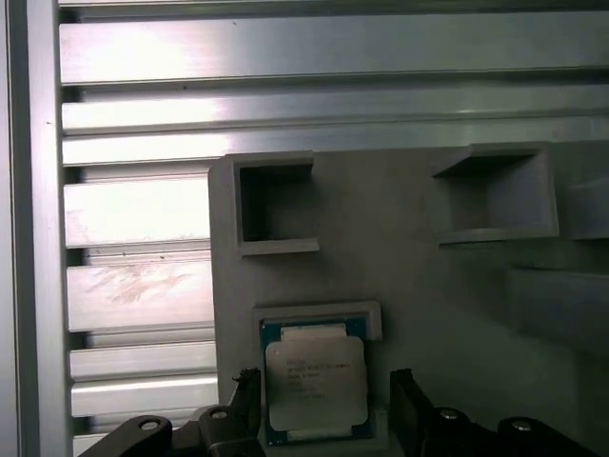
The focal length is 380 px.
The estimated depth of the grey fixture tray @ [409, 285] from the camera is 18 centimeters.
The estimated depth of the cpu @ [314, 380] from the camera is 16 centimeters.
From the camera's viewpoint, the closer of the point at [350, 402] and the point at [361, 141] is the point at [350, 402].
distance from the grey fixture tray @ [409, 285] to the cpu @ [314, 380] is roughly 6 centimeters
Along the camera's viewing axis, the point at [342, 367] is 16 centimeters out.
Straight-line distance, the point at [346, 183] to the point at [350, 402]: 10 centimeters.
